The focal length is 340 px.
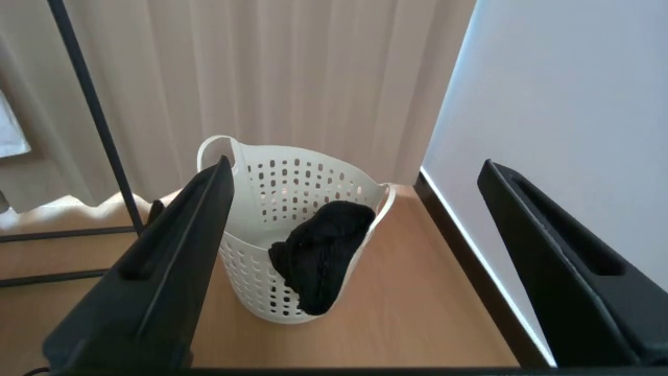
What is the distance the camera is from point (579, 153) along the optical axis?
0.710 metres

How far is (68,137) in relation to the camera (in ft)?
3.077

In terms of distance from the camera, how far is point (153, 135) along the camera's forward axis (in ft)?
3.398

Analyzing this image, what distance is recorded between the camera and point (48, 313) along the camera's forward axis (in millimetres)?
832

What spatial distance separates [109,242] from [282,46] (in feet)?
2.543

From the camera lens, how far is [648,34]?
58.7 centimetres

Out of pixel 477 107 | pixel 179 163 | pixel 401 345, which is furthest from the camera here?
pixel 179 163

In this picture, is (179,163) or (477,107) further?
(179,163)

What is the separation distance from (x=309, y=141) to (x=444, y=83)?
46.9cm

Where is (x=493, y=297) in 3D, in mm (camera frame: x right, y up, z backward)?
(449, -313, -961)

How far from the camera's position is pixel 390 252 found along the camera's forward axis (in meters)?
1.111

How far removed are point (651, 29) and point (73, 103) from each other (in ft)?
4.258

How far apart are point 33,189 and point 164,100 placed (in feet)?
1.606

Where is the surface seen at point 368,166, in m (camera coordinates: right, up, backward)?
(0.129, 0.074, -1.273)

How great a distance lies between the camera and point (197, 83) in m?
0.919

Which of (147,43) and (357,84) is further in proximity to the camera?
(357,84)

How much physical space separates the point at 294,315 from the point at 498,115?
0.747 m

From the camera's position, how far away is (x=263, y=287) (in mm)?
750

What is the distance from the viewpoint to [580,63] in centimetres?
70.1

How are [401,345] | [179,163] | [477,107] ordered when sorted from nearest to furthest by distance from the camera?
[401,345]
[477,107]
[179,163]

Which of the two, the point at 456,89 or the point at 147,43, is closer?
the point at 147,43

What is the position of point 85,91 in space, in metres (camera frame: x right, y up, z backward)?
(-0.501, 0.191, -0.677)

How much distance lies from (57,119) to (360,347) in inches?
39.11
